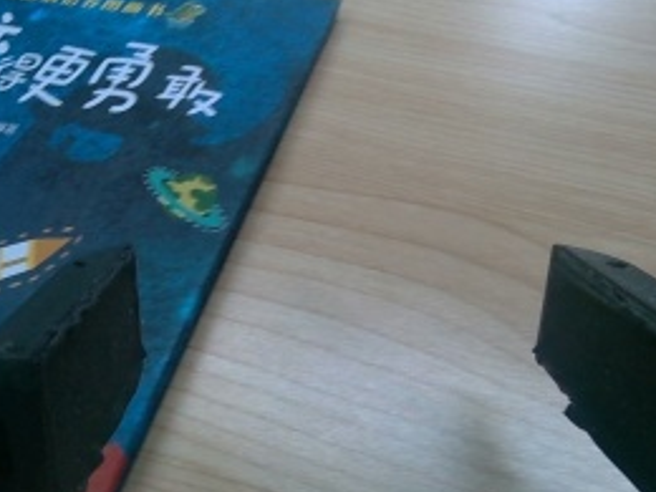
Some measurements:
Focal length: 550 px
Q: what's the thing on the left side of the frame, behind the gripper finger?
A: a dark blue book with Chinese text
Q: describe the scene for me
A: A dark blue book with white Chinese characters and space-style drawings lies on a light wood-grain surface, partly cut off at the left. Two black gripper fingers reach in from the lower left and right edges. The rest of the surface in view is clear.
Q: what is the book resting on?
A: a light wood-grain surface
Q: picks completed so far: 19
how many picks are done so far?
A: 19 picks
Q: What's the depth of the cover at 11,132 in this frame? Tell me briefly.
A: Approximately 6.7 inches.
